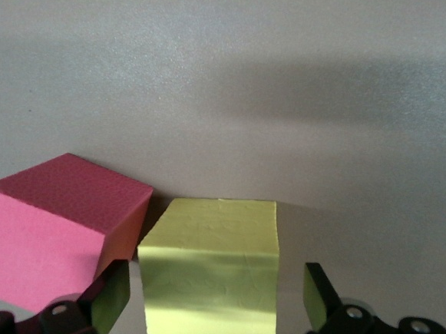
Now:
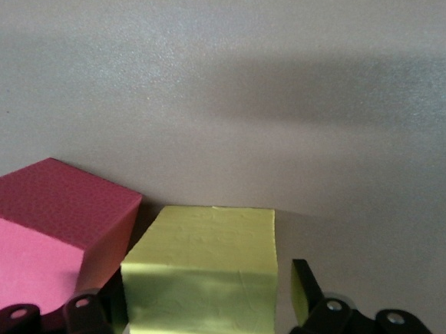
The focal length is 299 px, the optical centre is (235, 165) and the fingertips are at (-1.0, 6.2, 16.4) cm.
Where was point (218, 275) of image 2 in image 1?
[226, 258]
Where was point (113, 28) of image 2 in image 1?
[128, 33]
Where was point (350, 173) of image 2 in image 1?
[346, 168]
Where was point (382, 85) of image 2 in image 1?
[376, 86]
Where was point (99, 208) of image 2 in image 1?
[115, 199]
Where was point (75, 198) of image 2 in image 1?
[93, 189]
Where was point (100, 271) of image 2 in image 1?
[116, 254]
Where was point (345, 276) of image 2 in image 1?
[341, 264]
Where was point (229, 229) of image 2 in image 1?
[234, 218]
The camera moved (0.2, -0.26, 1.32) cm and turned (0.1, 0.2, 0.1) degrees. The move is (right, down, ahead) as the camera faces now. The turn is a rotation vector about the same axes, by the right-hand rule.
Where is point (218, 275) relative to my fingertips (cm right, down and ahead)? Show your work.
Same point in image 1: (226, 258)
Lens distortion: small
Corrected for the turn = (226, 258) rotated by (-0.1, -0.2, -0.1) degrees = (225, 259)
Disparity in y = 259 - 275 = -16 px
Pixels from centre = 259 - 165 = 94 px
Depth = (focal length · move down - pixels from centre · move ahead) / disparity = (299 · (-0.26) - 94 · 1.32) / (-16) = (-77.74 - 124.08) / (-16) = -201.82 / (-16) = 12.6 cm
Right of the camera = (x - centre x) · depth / focal length = (218 - 235) · 12.6 / 299 = -0.7 cm
Down from the camera = (y - centre y) · depth / focal length = (275 - 165) · 12.6 / 299 = 4.6 cm
From the fingertips = (right, down, depth) - fingertips = (-0.7, 4.6, 12.6) - (-1.0, 6.2, 16.4) = (0.3, -1.6, -3.8) cm
Is that point where the fingertips would close? no
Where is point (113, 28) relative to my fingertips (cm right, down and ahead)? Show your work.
Same point in image 1: (128, 33)
Lens distortion: small
Corrected for the turn = (128, 33) rotated by (-0.1, -0.2, -0.1) degrees = (127, 34)
Disparity in x = 127 - 113 = 14 px
Pixels from centre = 127 - 235 = -108 px
Depth = (focal length · move right - pixels from centre · move ahead) / disparity = (299 · 0.2 - (-108) · 1.32) / 14 = (59.8 - (-142.56)) / 14 = 202.36 / 14 = 14.5 cm
Right of the camera = (x - centre x) · depth / focal length = (113 - 235) · 14.5 / 299 = -5.9 cm
Down from the camera = (y - centre y) · depth / focal length = (28 - 165) · 14.5 / 299 = -6.6 cm
From the fingertips = (right, down, depth) - fingertips = (-5.9, -6.6, 14.5) - (-1.0, 6.2, 16.4) = (-4.9, -12.8, -1.9) cm
Is that point where the fingertips would close? no
